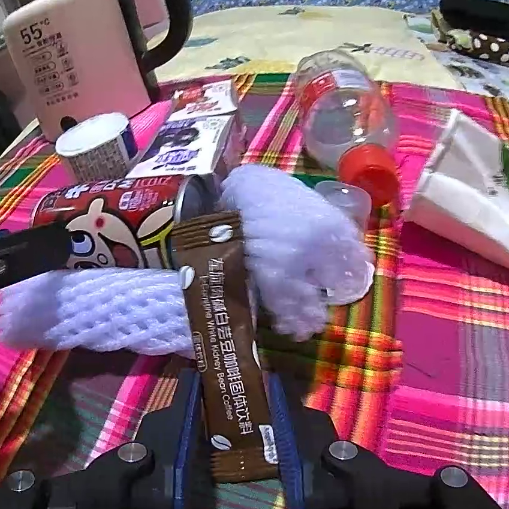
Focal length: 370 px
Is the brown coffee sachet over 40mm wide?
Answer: no
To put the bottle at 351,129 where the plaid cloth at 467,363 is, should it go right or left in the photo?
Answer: right
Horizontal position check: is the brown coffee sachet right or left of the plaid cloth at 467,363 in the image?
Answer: left
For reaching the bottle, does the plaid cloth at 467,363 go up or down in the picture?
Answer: up
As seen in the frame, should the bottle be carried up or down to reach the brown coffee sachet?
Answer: down
